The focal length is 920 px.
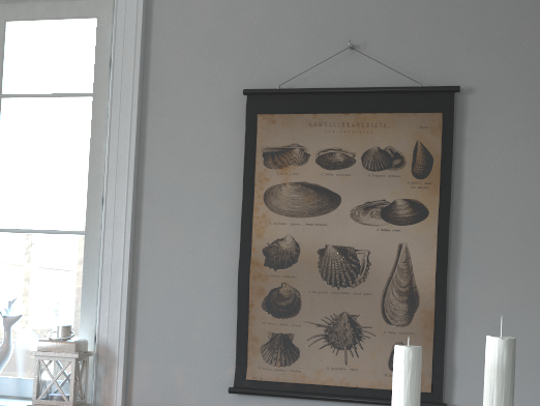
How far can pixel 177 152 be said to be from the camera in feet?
11.7

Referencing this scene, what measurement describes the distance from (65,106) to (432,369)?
1789 millimetres

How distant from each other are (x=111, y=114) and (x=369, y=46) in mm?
1035

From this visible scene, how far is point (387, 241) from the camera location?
10.8ft

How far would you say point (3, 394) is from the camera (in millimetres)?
3650

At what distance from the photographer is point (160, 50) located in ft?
11.9

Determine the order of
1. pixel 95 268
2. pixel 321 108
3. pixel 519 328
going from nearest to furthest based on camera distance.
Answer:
pixel 519 328 < pixel 321 108 < pixel 95 268

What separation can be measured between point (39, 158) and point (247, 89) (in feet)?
3.05

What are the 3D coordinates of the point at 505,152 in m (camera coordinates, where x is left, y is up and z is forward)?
(-0.82, 0.17, 3.27)

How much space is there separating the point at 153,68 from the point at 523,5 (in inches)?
54.7

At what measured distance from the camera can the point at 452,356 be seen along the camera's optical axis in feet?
10.6

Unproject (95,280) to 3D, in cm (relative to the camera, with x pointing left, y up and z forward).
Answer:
(69, -31, 361)

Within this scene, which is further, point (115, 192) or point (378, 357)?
point (115, 192)

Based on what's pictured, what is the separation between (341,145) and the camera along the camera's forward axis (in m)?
3.36

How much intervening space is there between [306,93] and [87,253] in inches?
42.3

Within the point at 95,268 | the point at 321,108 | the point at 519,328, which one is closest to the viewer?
the point at 519,328

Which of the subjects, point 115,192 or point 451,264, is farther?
point 115,192

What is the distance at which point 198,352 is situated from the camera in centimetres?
344

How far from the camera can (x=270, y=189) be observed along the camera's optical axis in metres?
3.40

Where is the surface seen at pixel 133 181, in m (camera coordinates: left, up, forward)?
(0.53, 0.08, 3.55)

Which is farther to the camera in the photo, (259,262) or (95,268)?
(95,268)

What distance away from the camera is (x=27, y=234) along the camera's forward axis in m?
3.71

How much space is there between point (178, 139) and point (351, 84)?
0.69 metres
